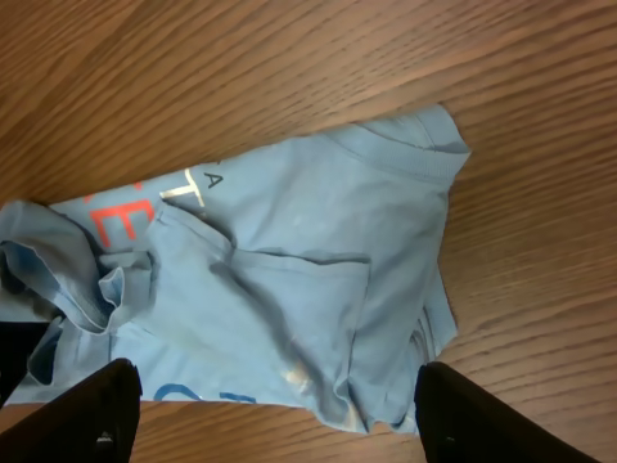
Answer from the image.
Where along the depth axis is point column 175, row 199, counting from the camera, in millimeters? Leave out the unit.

301

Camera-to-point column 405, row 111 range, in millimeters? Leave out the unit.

260

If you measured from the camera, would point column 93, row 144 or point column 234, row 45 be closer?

point column 234, row 45

